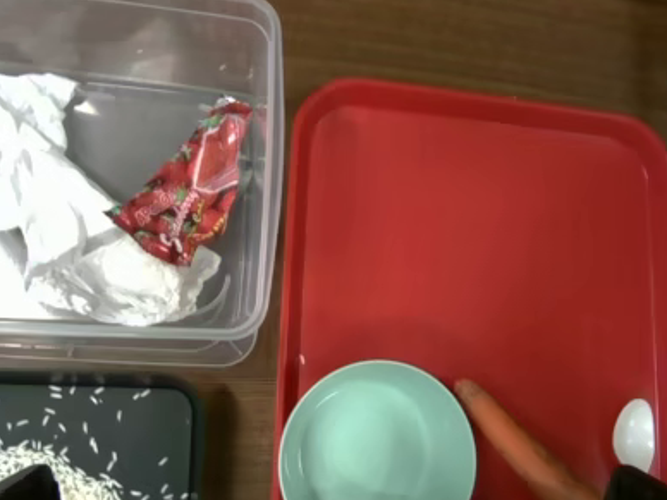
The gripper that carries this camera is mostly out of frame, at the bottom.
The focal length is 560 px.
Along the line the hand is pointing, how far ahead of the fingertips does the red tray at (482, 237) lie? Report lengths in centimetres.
31.7 cm
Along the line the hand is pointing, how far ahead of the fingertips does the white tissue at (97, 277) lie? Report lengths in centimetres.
20.8 cm
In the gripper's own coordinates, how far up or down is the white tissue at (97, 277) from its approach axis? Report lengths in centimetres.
Down: 5.3 cm
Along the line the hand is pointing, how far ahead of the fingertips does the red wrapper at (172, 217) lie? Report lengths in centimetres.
25.9 cm
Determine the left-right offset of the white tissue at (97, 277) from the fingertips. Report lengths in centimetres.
Left: 13.1 cm
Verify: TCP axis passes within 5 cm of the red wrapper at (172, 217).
No
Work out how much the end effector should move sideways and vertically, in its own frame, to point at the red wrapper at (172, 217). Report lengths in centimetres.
Left: 10.1 cm, down: 3.5 cm
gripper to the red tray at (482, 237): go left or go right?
Right
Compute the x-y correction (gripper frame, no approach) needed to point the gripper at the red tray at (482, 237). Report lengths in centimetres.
Right: 10.7 cm, down: 6.9 cm
